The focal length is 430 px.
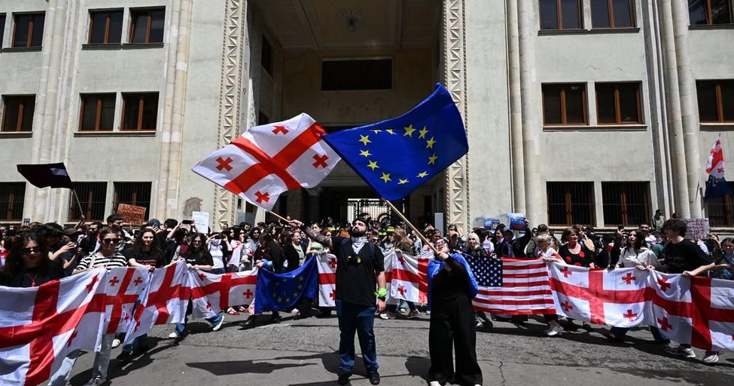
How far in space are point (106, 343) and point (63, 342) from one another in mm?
892

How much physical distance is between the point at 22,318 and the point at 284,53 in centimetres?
2379

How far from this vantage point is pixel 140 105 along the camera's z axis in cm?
1908

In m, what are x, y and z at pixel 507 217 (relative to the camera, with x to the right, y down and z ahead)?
(5.37, 0.94, 16.46)

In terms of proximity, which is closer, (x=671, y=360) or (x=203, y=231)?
(x=671, y=360)

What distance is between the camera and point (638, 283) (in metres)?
7.50

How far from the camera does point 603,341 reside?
7.61 metres

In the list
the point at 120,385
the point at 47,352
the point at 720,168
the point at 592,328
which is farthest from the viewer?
the point at 720,168

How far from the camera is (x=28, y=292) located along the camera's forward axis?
419cm

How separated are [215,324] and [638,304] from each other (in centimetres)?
765

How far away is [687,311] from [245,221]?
50.2 ft

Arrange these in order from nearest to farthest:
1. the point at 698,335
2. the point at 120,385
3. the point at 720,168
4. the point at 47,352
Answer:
the point at 47,352, the point at 120,385, the point at 698,335, the point at 720,168

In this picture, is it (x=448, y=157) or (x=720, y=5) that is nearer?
(x=448, y=157)

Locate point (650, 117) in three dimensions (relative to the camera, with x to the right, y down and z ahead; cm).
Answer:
(1121, -295, 1714)

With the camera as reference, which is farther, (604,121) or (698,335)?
(604,121)

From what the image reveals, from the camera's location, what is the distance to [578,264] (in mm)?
8461

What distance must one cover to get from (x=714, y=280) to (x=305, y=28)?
21.3 meters

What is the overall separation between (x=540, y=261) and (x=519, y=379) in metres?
3.35

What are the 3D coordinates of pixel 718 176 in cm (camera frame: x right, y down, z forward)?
(1248, -59, 1537)

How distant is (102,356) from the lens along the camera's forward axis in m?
5.28

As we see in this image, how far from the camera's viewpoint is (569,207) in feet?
55.8

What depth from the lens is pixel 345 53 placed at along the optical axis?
85.6ft

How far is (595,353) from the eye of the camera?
6766mm
